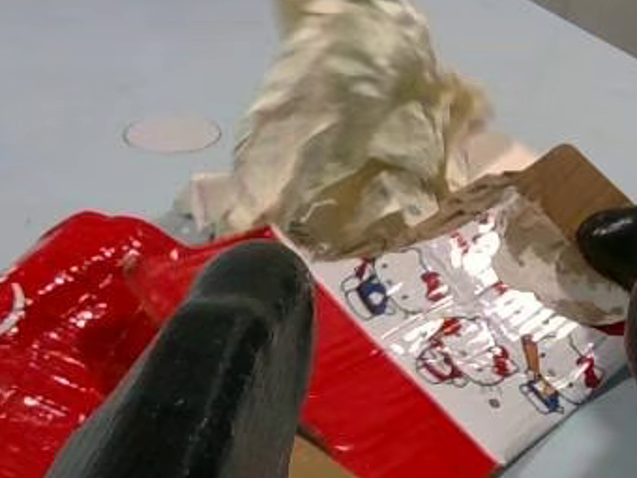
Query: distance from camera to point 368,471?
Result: about 8 in
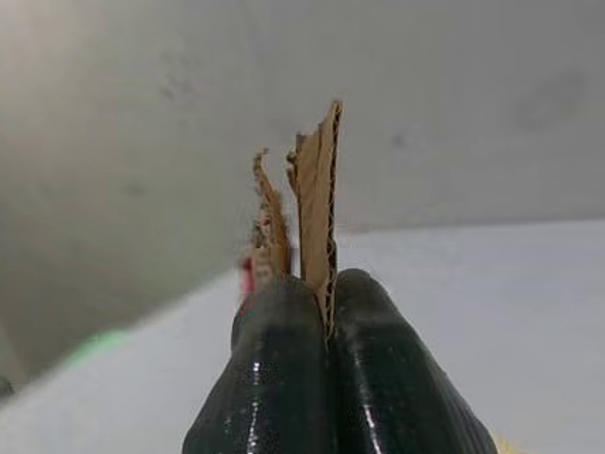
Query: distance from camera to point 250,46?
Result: about 34 in
